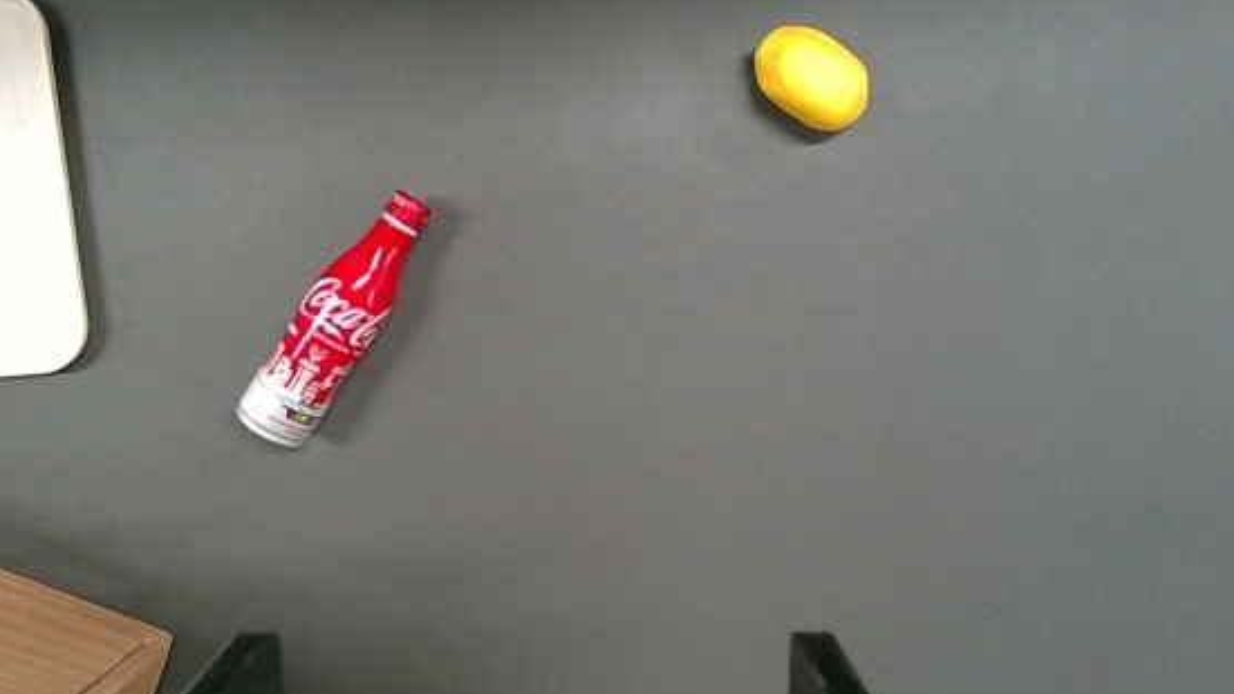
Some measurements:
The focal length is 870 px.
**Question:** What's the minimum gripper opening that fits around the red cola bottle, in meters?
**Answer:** 0.055 m.

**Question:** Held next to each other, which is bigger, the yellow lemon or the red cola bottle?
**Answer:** The red cola bottle.

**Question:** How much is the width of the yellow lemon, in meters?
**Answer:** 0.057 m.

